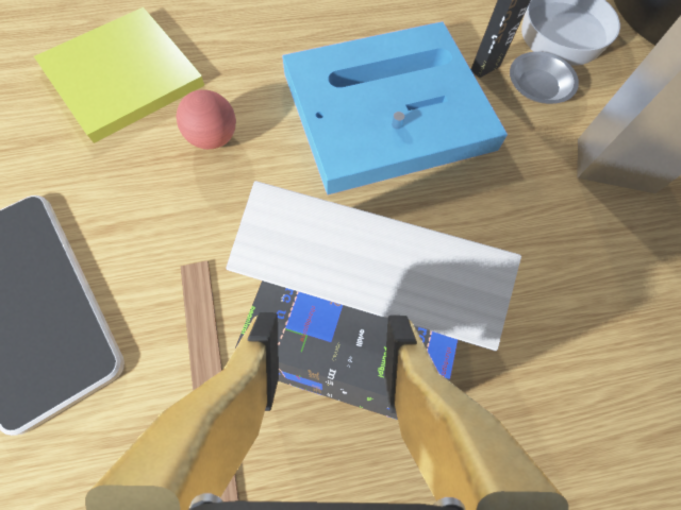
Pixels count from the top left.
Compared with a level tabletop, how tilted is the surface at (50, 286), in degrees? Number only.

0

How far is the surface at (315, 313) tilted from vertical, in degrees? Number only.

90

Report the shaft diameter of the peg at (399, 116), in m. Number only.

0.008

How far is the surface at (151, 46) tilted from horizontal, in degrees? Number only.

0

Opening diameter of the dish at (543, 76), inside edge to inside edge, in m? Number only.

0.047

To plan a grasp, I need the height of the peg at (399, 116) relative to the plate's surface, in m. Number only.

0.009

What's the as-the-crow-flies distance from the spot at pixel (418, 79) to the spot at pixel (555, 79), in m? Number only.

0.118

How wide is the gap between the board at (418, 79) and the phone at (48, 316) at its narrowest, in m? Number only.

0.162

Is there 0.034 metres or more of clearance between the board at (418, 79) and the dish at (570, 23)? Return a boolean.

True

